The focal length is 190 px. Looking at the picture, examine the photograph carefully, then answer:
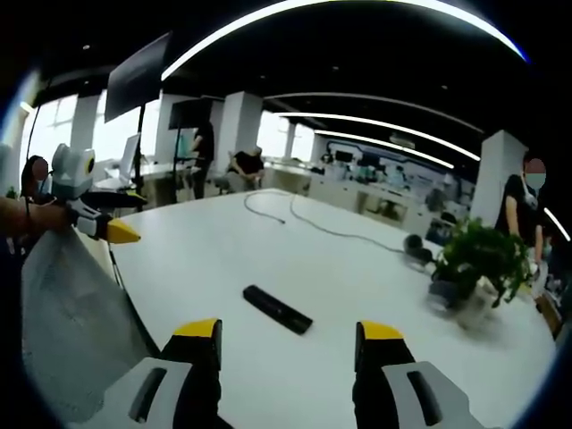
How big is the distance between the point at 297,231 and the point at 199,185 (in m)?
2.06

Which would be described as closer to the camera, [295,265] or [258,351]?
[258,351]

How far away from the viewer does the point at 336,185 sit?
269.1 centimetres

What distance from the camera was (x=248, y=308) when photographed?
336mm

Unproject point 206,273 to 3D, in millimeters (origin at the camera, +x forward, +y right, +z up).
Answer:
(407, -189, -99)

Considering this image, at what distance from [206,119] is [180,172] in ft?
2.30

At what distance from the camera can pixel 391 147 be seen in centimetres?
473.0

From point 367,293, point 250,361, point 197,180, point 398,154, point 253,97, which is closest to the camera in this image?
point 250,361

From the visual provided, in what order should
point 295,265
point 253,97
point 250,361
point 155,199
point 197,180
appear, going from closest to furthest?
point 250,361, point 295,265, point 155,199, point 197,180, point 253,97

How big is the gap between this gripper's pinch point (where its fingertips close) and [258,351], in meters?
0.19

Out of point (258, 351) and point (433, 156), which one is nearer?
point (258, 351)

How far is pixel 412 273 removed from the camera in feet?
1.78

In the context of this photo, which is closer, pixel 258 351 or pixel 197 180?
pixel 258 351

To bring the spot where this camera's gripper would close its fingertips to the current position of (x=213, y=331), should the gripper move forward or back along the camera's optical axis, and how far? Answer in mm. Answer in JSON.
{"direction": "back", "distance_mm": 43}

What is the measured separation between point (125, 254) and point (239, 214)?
1.671ft

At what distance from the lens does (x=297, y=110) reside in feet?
14.79

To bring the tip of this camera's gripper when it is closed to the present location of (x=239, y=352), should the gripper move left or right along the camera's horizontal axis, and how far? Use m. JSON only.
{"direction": "left", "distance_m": 0.086}

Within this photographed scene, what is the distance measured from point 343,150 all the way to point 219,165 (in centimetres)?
364.9

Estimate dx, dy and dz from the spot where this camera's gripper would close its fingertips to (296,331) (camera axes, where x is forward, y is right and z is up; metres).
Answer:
(0.175, 0.005, -0.123)

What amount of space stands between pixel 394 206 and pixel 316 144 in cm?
309.8

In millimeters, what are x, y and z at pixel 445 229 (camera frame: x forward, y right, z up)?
(2324, 2626, 26)

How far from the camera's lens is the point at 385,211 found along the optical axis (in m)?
4.11

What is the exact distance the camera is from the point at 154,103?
2.41 meters

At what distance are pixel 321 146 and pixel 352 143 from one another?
101.6cm

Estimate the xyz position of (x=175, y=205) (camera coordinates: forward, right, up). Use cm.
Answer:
(79.2, -53.5, 12.3)

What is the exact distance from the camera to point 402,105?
8.025 feet

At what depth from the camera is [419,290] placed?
1.482 feet
